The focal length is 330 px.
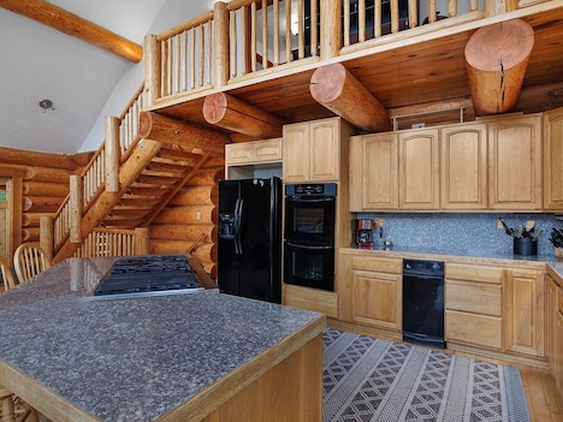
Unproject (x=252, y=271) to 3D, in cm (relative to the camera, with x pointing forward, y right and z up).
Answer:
(393, -35, -71)

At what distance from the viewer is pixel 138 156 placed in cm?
450

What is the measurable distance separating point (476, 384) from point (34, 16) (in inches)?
250

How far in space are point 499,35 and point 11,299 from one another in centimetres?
288

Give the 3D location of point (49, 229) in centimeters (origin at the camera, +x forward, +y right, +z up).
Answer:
(535, -372, -29)

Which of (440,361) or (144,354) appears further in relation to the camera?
(440,361)

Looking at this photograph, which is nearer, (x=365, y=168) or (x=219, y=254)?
(x=365, y=168)

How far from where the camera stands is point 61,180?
6.63m

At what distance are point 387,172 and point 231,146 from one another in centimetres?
196

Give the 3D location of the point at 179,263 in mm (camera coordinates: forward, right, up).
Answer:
(2090, -638, -331)

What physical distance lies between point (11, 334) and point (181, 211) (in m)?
4.99

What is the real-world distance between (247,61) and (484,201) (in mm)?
2585

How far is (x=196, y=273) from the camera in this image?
188cm

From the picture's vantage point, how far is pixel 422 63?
8.54 ft

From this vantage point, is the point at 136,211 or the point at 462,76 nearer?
the point at 462,76

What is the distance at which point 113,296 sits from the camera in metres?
1.38

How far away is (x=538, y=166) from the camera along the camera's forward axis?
2776 millimetres

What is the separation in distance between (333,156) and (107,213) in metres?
3.59

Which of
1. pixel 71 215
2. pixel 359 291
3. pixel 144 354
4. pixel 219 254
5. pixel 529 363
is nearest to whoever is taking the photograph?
pixel 144 354

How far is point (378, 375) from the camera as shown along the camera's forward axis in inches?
98.7

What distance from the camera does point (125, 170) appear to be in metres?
4.65

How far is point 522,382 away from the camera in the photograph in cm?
241

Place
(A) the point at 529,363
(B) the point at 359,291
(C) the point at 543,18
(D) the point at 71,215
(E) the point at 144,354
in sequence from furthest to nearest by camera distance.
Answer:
(D) the point at 71,215
(B) the point at 359,291
(A) the point at 529,363
(C) the point at 543,18
(E) the point at 144,354
